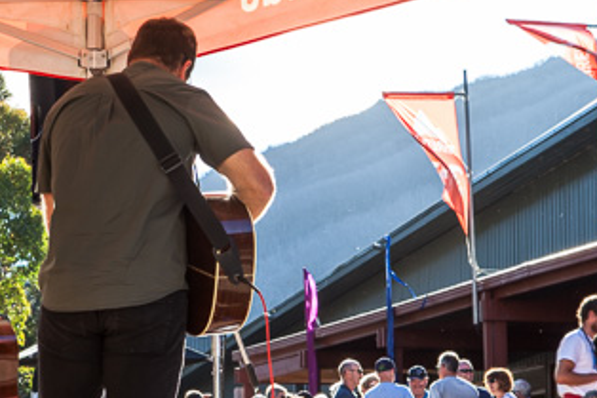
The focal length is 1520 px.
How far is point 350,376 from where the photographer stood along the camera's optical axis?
15.8 m

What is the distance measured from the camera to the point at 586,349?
11549mm

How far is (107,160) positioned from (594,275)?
19.4 meters

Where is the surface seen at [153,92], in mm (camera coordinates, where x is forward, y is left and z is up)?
(4937, 472, 345)

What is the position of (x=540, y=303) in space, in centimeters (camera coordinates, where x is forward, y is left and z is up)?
(2651, -419, -182)

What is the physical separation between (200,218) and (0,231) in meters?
33.6

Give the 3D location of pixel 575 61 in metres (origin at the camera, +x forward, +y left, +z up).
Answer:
(23.31, -4.16, 2.05)

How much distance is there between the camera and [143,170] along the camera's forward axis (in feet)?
15.7

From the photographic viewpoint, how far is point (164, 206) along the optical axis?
4.78m

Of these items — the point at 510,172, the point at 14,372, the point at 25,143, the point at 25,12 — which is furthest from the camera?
the point at 25,143

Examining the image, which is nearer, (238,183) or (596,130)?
(238,183)

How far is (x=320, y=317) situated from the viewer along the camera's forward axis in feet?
151

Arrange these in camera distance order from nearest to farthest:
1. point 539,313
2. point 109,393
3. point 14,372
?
point 109,393 < point 14,372 < point 539,313

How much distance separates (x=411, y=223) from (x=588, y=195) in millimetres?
8509

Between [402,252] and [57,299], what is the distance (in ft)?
117

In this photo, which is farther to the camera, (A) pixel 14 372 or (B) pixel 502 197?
(B) pixel 502 197

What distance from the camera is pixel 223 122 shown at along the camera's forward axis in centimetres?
490

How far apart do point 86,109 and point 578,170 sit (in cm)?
2703

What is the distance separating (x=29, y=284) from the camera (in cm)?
4090

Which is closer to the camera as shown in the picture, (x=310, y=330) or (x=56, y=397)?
(x=56, y=397)

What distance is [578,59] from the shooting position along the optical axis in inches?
919

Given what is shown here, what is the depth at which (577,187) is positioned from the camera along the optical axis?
31.3 meters

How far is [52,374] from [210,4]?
2657 mm
